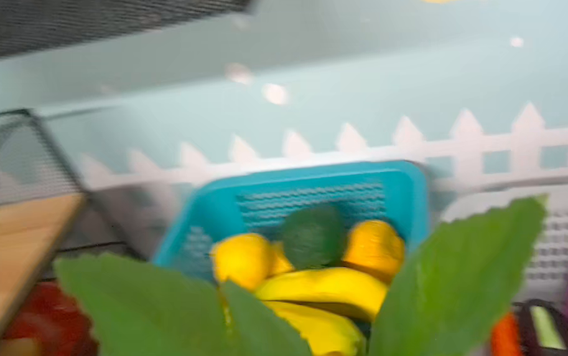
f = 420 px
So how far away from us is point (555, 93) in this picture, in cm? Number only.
34.1

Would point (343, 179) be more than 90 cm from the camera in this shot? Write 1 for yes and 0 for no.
0

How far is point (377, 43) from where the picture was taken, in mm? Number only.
363

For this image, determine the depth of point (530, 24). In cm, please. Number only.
31.2

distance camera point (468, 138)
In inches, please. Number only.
15.6

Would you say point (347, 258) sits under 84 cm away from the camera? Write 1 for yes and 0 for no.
1

